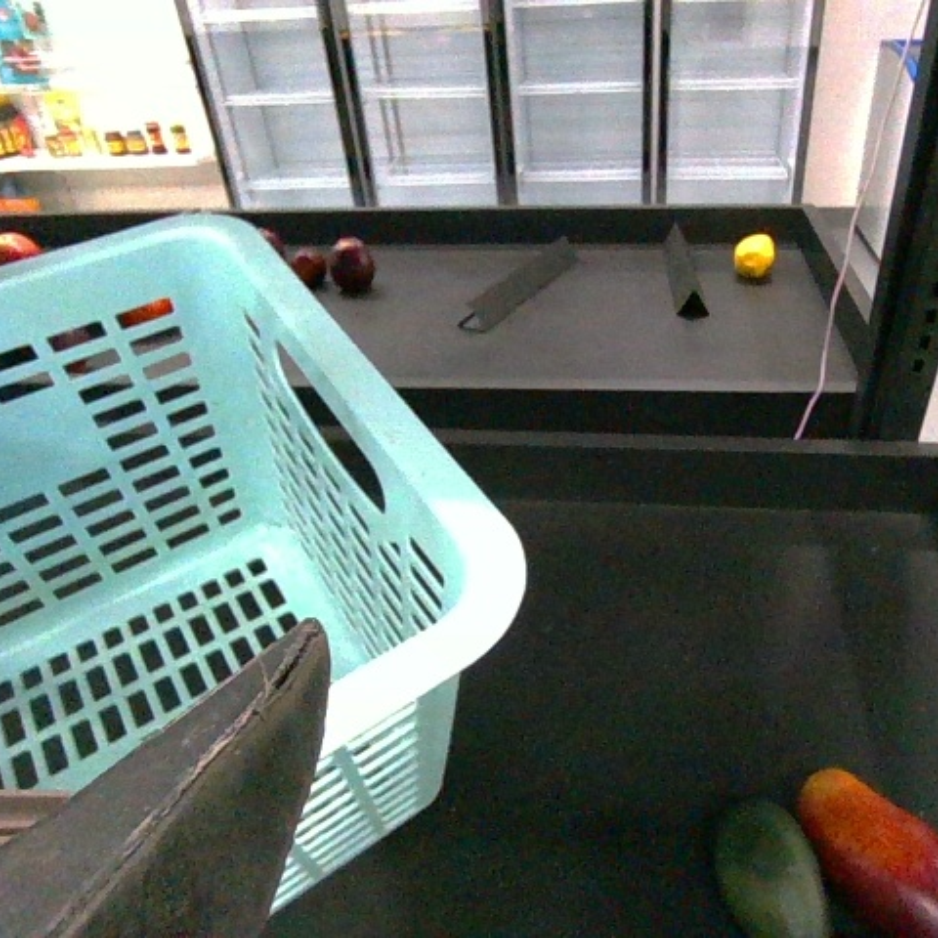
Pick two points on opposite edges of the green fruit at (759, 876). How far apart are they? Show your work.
Real size ≈ 5.7 cm
Opposite edges: (720, 886), (816, 862)
Apparent size = √((816 − 720)² + (886 − 862)²) = 99 px
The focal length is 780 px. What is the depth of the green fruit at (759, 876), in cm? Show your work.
Distance from the camera = focal length × real size ÷ apparent size = 780 × 5.7 ÷ 99 = 44.9 cm
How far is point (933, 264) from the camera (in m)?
0.677
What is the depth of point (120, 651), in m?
0.420
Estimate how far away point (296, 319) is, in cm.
31.5
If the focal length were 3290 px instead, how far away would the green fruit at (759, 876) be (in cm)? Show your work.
Distance from the camera = focal length × real size ÷ apparent size = 3290 × 5.7 ÷ 99 = 189.4 cm
